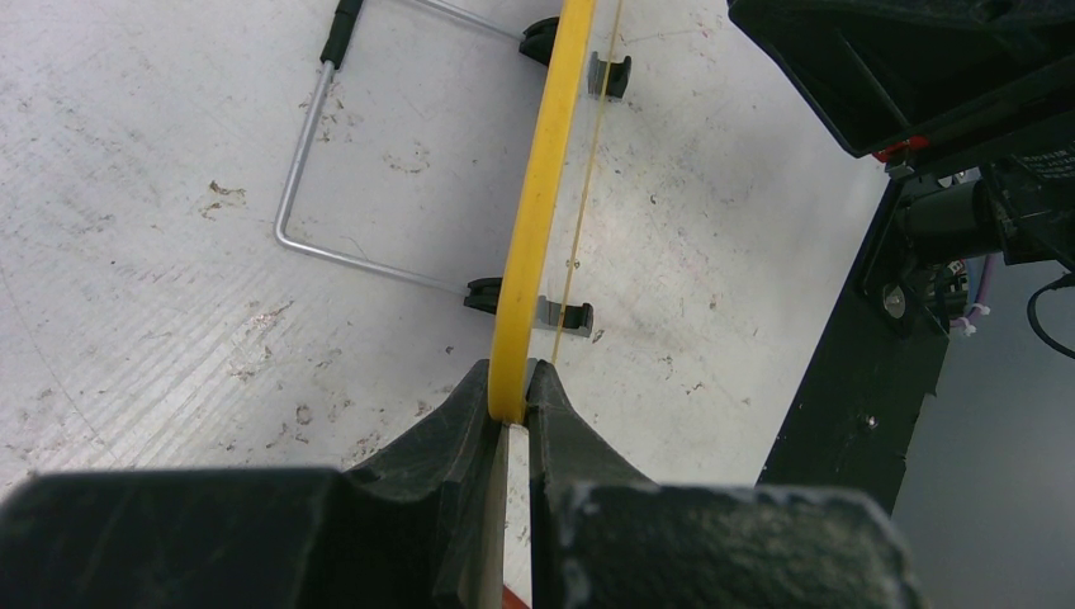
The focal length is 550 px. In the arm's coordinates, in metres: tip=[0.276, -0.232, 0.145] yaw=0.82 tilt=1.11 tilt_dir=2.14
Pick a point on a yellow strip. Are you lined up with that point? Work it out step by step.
Yellow strip: at (516, 305)
Spot straight below the gripper: (400, 386)
Gap right in the picture: about -0.025 m, ignoring height (the point only appears right of the landing spot because of the viewpoint)
Gap up in the picture: about 0.008 m
Picture right, in the arm's axes = (cos(yaw), sin(yaw)) = (cos(0.82), sin(0.82)) = (0.682, 0.731)
Picture up, in the arm's axes = (-sin(yaw), cos(yaw)) = (-0.731, 0.682)
Move = gap right * picture right + gap up * picture up = -0.025 * (0.682, 0.731) + 0.008 * (-0.731, 0.682) = (-0.023, -0.013) m
Goal = tip + move = (0.276, -0.232) + (-0.023, -0.013) = (0.253, -0.245) m
Distance to move = sqrt((-0.023)^2 + (-0.013)^2) = 0.026 m
Lined up (within 0.02 m)? 0.026 >= 0.02, so no
